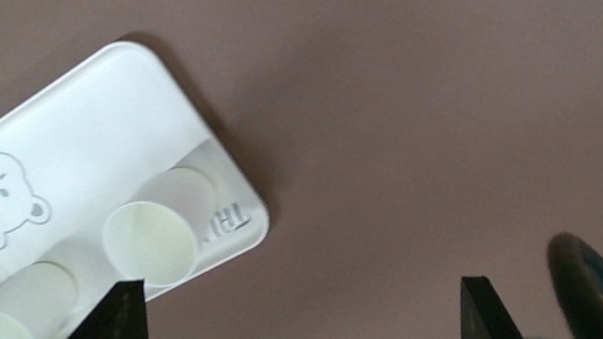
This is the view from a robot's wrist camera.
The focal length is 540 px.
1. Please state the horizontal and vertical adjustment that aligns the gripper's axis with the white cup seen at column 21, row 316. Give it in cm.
Left: 25.6 cm, down: 16.3 cm.
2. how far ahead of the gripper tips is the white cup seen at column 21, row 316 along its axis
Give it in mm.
270 mm.
